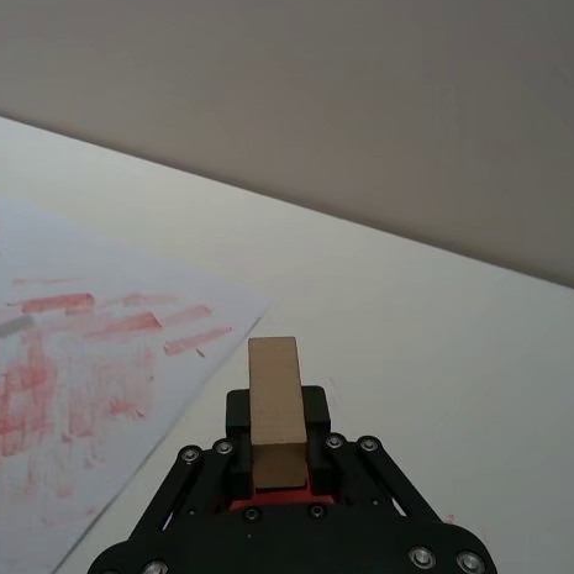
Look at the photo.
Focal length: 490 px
Looking at this picture, how long is the stamp at pixel <275, 400>? Roughly is fine. Write numbers in words.
Answer:
Five centimetres
Quick one: depth of the stamp at pixel <275, 400>? Roughly is fine. Write numbers in words.
Answer:
Sixteen centimetres
